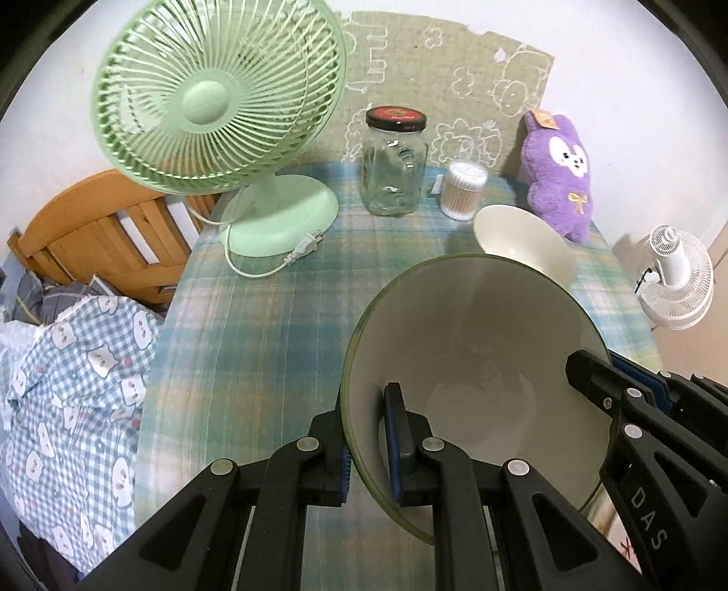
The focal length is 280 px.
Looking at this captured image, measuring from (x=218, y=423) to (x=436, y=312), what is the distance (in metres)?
0.215

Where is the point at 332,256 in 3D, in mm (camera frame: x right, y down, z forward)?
(-40, -72, 324)

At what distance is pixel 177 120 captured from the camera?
0.414ft

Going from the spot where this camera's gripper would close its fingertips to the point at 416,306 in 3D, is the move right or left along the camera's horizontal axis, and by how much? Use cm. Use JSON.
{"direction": "right", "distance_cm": 2.2}

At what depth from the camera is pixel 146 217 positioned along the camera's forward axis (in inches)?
16.64

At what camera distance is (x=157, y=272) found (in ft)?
1.860

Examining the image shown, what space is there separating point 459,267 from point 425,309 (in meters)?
0.026

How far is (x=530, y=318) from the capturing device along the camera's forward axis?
0.421 feet

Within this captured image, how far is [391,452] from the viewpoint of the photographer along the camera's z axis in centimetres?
7.8

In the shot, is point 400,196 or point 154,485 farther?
point 400,196

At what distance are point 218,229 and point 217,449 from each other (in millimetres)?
300

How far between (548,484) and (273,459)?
0.078 meters

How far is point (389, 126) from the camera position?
0.251m

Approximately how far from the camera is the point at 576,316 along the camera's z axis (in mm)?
111

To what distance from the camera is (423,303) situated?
125mm

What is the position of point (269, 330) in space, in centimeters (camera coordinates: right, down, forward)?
(-9.9, 1.3, 27.1)

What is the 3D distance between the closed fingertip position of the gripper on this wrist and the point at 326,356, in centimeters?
13.3

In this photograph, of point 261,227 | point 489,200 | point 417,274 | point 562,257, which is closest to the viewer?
point 417,274

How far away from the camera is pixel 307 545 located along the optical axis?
0.167m

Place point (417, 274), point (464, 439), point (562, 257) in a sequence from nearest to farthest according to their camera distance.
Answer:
point (417, 274)
point (464, 439)
point (562, 257)

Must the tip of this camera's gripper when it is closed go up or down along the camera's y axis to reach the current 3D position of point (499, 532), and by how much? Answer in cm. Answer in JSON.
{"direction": "down", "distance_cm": 2.5}

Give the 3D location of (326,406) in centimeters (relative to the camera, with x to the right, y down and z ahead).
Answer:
(-3.5, 7.7, 23.3)

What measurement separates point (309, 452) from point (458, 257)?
0.101 metres

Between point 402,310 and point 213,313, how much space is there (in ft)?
0.809

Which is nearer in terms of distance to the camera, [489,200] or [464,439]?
[464,439]

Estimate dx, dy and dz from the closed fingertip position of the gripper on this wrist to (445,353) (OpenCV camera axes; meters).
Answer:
(0.043, -0.016, 0.016)

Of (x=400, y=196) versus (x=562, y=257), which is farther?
(x=400, y=196)
